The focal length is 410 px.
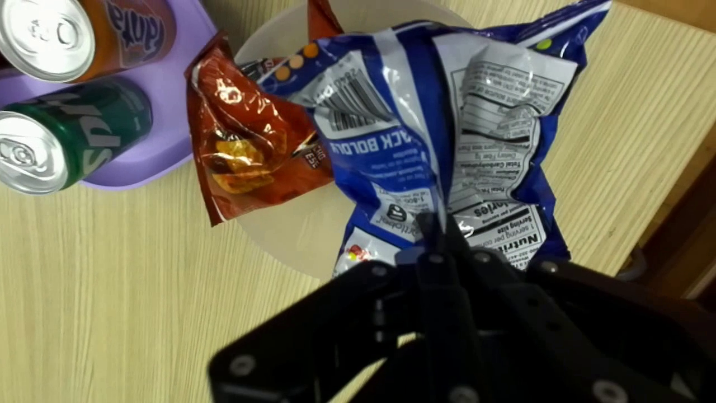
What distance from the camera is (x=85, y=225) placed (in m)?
0.39

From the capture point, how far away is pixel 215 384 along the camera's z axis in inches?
3.18

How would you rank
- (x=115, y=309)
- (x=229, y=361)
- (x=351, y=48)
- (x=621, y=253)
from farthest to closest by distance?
(x=115, y=309) → (x=621, y=253) → (x=351, y=48) → (x=229, y=361)

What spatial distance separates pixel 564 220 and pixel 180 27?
1.175 feet

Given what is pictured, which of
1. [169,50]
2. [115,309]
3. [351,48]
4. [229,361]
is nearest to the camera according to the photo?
[229,361]

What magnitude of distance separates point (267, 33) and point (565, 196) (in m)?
0.28

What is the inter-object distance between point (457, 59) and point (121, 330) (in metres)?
0.46

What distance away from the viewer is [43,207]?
0.39 m

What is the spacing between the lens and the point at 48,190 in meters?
0.25

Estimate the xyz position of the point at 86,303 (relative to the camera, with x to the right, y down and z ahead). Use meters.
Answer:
(-0.288, 0.107, 0.431)

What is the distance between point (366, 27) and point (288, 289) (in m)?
0.26

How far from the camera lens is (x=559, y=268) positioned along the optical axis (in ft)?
0.39

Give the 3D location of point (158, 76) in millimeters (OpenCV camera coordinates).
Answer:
(-162, -100, 328)

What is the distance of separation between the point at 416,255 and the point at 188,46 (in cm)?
27.2

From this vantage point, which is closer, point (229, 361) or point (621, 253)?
point (229, 361)

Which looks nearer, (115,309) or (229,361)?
(229,361)

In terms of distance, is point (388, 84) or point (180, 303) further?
point (180, 303)

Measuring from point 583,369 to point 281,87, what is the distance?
121 millimetres

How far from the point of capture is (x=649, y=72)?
1.036ft

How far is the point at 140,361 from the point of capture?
1.523 feet

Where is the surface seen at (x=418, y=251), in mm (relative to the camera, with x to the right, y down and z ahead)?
(21, 18, 146)

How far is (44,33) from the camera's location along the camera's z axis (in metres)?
0.22

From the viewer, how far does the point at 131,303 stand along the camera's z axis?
429mm
